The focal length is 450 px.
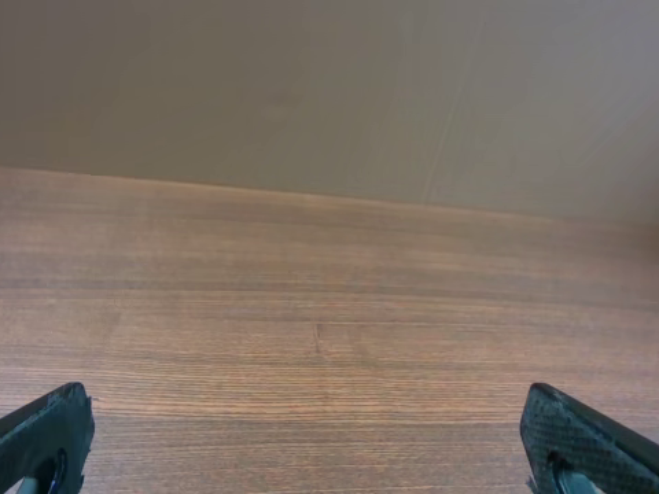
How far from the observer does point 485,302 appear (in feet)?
1.520

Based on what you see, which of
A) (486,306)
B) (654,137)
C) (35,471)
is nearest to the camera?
(35,471)

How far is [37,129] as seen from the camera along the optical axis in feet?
1.782

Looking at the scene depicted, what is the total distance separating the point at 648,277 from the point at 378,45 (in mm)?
449

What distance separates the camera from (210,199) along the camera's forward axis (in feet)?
1.872

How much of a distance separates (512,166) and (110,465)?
0.612 metres

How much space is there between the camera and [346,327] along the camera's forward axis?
0.393 metres

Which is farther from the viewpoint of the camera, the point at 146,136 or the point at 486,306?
the point at 146,136

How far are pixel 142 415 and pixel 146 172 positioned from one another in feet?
1.294

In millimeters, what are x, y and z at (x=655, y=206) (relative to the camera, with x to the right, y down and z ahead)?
(518, -64, 723)

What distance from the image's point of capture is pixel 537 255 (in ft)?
1.905

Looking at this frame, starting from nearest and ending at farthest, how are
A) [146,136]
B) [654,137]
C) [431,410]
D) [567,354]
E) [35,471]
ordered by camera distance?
[35,471] → [431,410] → [567,354] → [146,136] → [654,137]

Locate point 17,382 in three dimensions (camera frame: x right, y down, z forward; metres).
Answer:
(-0.208, 0.090, 0.286)

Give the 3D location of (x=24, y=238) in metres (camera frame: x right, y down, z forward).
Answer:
(-0.305, -0.009, 0.430)

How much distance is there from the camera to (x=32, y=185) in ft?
1.729

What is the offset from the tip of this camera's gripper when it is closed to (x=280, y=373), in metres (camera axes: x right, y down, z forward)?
(-0.032, 0.061, 0.238)

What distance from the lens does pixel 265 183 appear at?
621 millimetres

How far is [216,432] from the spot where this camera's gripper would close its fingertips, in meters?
0.214

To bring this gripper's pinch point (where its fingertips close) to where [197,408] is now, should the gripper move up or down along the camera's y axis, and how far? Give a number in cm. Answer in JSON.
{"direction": "down", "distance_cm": 7.4}

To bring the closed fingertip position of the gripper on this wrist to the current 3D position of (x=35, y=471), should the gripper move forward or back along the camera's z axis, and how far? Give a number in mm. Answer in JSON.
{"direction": "back", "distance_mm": 20}

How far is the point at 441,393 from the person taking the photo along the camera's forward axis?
0.343 metres

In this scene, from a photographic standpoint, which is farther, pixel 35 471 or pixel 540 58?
pixel 540 58

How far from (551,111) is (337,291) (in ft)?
1.355

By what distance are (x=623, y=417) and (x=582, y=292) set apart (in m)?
0.189

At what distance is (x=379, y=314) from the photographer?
1.368ft

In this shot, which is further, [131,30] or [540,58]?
[540,58]

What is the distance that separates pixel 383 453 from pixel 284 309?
155 millimetres
